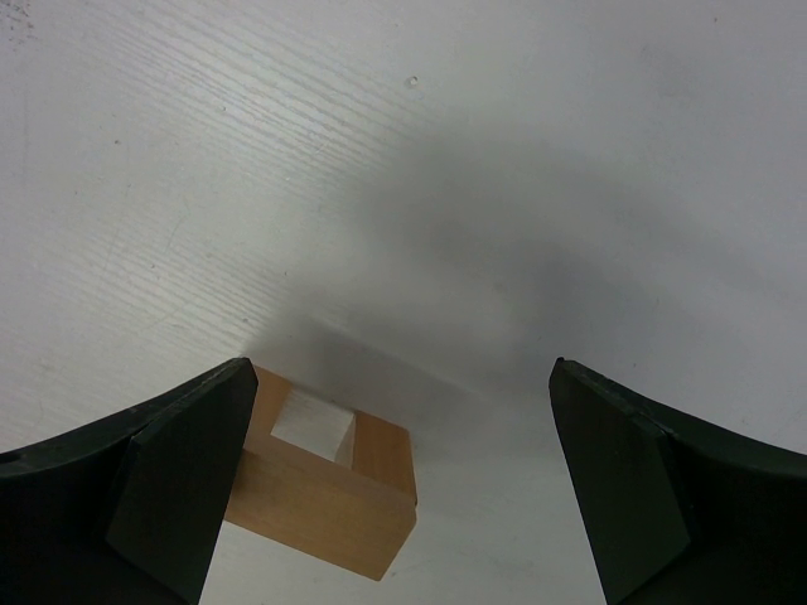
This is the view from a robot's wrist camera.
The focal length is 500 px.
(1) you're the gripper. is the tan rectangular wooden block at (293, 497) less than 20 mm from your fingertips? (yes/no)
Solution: No
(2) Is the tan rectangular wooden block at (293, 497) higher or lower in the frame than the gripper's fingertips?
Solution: Lower
